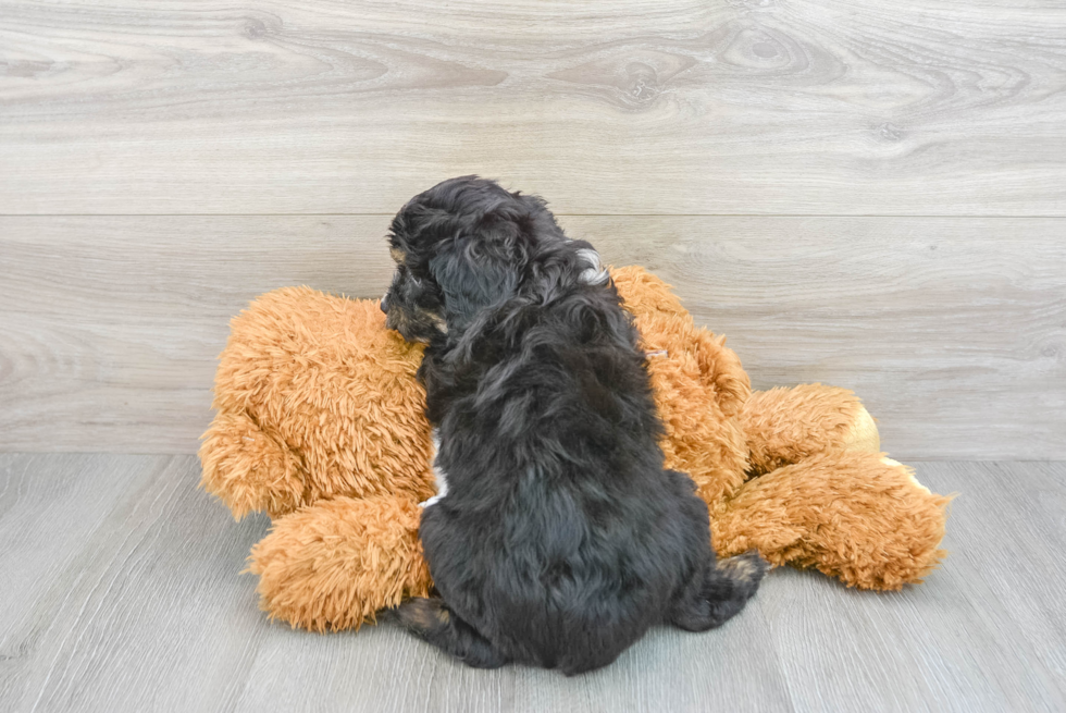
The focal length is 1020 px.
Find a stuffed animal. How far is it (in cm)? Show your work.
Pixel: (374, 457)
Endpoints: (206, 441), (945, 501)
Apparent size = √((945 − 206)² + (501 − 441)²) = 741 px
Physical size ≈ 46.0 cm
Distance = focal length × physical size / apparent size = 1020 × 46.0 / 741 = 63.3 cm
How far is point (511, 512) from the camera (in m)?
0.537
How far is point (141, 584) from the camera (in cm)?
63.9
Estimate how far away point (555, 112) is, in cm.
68.8
